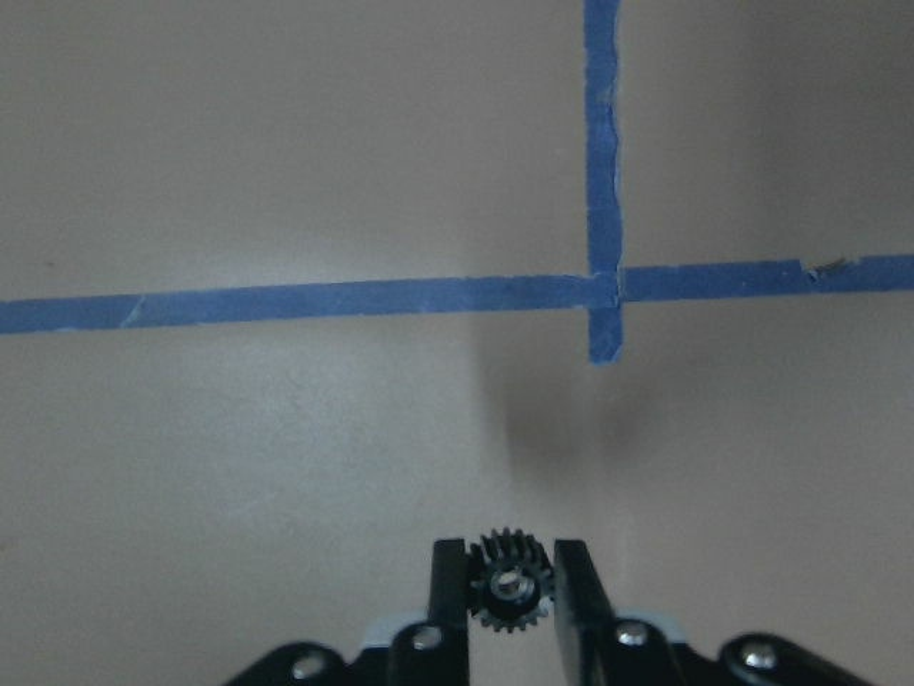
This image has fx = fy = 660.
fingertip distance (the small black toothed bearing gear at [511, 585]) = 0.1 inches
